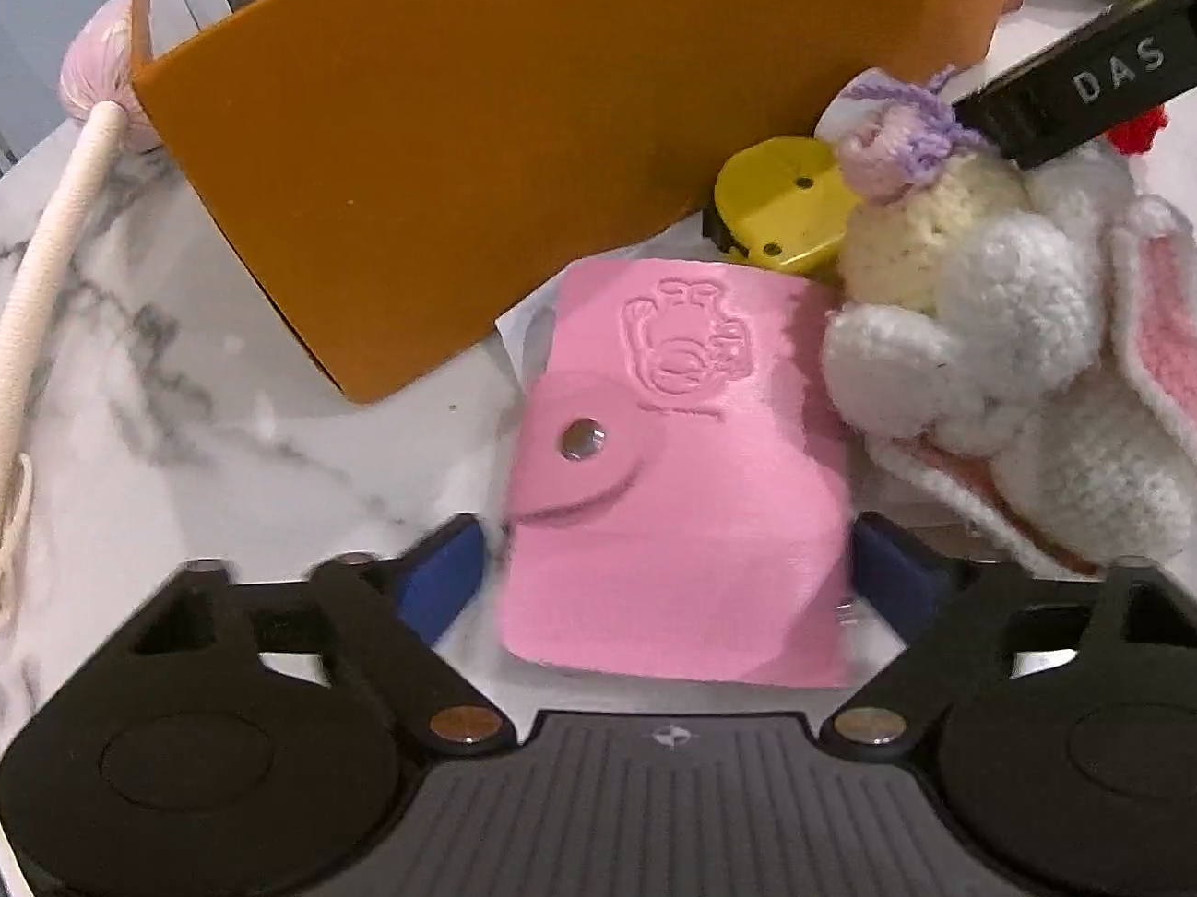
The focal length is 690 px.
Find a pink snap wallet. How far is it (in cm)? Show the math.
Pixel: (670, 463)
Opposite edges: (513, 458), (849, 481)
Span in the image = sqrt((849 - 513)**2 + (481 - 458)**2) = 337 px
Real span ~ 7.0 cm
Depth = focal length * real span / span in the image = 690 * 7.0 / 337 = 14.3 cm
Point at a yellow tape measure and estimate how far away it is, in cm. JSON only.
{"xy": [777, 203], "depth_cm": 18.7}
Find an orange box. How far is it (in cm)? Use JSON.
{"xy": [577, 65], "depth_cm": 14.1}
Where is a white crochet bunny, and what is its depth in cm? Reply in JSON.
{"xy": [1022, 343], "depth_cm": 11.0}
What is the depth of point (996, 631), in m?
0.075
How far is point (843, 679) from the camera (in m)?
0.121
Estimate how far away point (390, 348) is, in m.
0.166
